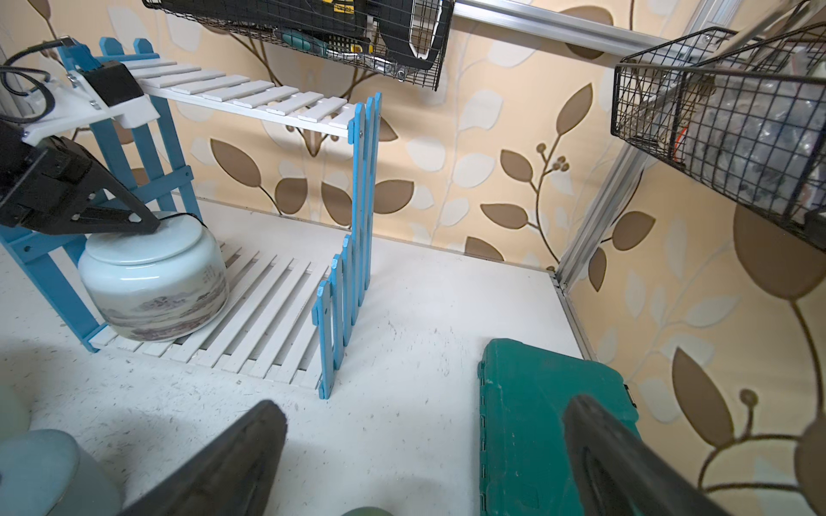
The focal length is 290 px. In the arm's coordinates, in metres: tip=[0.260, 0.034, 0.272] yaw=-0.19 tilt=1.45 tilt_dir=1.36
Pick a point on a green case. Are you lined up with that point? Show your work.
Green case: at (531, 379)
Going straight down, the gripper lands: below the image
Gap right in the image ≈ 0.174 m
Gap up in the image ≈ 0.174 m
Image right, in the arm's axes = (cos(yaw), sin(yaw)) = (cos(-0.19), sin(-0.19)) = (0.982, -0.189)
Image up, in the arm's axes = (-sin(yaw), cos(yaw)) = (0.189, 0.982)
Move = gap right × image right + gap up × image up = 0.174 × (0.982, -0.189) + 0.174 × (0.189, 0.982) = (0.204, 0.138) m
Target = tip + move = (0.260, 0.034) + (0.204, 0.138) = (0.464, 0.172) m
Distance to move = √(0.204² + 0.138²) = 0.246 m
Lined up (within 0.02 m)? 0.246 ≥ 0.02, so no
